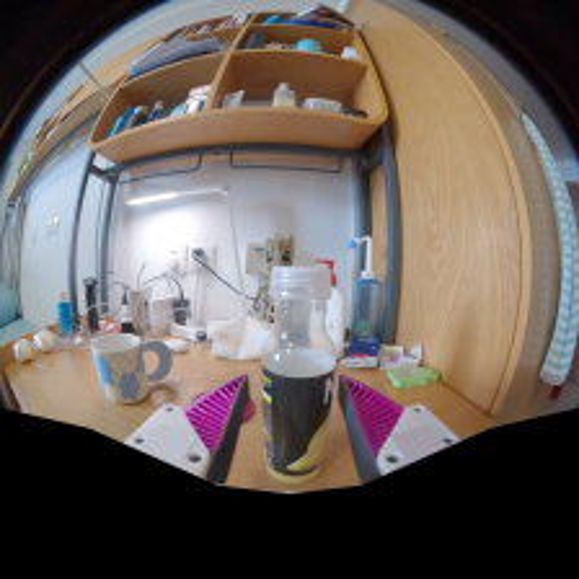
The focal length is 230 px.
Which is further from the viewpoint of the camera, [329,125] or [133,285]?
[133,285]

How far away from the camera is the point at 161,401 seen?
24.8 centimetres

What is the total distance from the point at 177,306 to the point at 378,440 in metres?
0.587

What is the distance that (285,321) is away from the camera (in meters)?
0.130

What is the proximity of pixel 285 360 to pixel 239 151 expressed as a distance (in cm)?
56.8

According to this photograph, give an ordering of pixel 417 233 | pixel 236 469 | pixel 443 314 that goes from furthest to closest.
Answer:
1. pixel 417 233
2. pixel 443 314
3. pixel 236 469

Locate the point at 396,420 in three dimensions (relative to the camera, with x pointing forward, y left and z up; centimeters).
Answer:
(8.3, -4.9, -6.1)

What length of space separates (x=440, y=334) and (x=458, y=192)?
25.1 cm

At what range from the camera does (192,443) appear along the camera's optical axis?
0.067 meters

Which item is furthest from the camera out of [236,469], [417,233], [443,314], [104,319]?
[104,319]

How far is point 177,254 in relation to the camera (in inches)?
24.76

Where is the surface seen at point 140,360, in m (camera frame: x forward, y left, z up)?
(0.247, 0.206, -0.099)

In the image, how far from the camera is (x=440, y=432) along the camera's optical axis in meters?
0.063

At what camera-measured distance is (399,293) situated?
0.487 m

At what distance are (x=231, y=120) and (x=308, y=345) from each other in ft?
1.677

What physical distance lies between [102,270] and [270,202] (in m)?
0.636

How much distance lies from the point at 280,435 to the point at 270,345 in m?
0.064

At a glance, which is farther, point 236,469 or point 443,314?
point 443,314

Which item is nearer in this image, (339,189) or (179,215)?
(179,215)

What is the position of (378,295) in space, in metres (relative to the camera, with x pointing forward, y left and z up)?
(0.569, -0.233, -0.020)

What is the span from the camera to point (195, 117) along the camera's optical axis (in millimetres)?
355

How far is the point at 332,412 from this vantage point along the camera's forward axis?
0.870ft

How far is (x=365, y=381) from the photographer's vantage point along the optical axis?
345 millimetres
